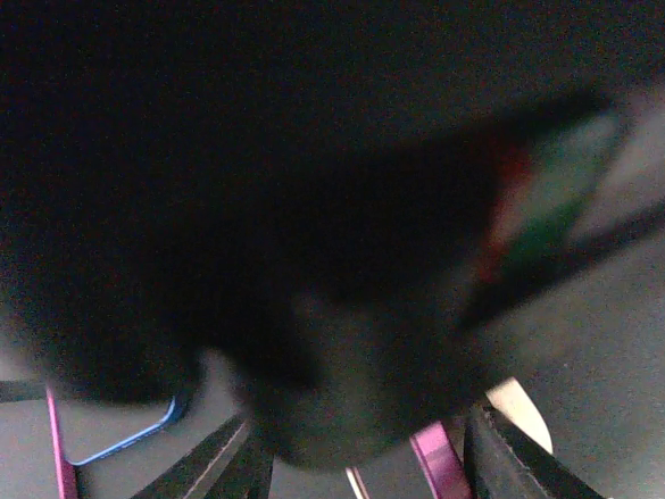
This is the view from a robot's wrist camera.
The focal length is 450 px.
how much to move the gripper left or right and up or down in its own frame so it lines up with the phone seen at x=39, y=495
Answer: 15.0 cm left, then 10.6 cm down
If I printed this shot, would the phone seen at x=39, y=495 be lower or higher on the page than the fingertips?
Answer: lower
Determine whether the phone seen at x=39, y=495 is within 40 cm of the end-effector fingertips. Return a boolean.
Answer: true
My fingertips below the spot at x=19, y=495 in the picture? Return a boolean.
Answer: false
